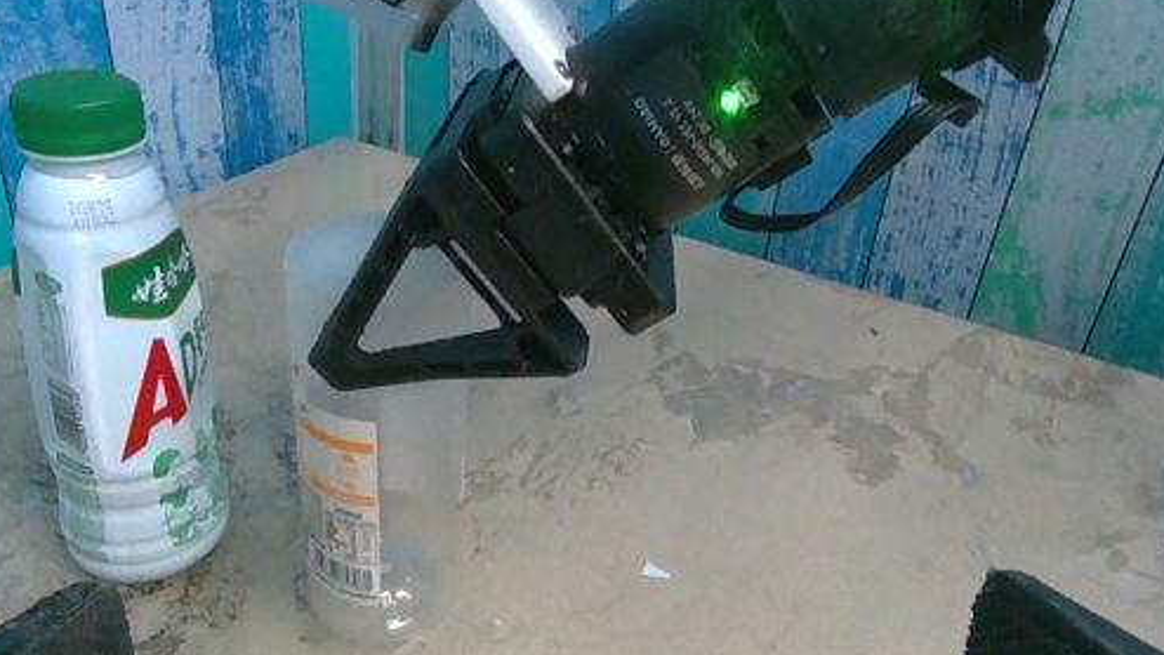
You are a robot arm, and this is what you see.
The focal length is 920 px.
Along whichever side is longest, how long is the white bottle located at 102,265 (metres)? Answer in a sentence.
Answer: End to end, the white bottle located at 102,265 spans about 0.199 metres.
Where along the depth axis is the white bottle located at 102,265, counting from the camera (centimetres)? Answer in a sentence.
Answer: The distance from the camera to the white bottle located at 102,265 is 30.9 centimetres.
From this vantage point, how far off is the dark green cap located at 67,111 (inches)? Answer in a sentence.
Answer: The dark green cap located at 67,111 lies at roughly 11.4 inches from the camera.
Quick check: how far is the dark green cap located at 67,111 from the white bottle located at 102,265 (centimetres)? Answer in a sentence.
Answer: The distance of the dark green cap located at 67,111 from the white bottle located at 102,265 is about 5.1 centimetres.
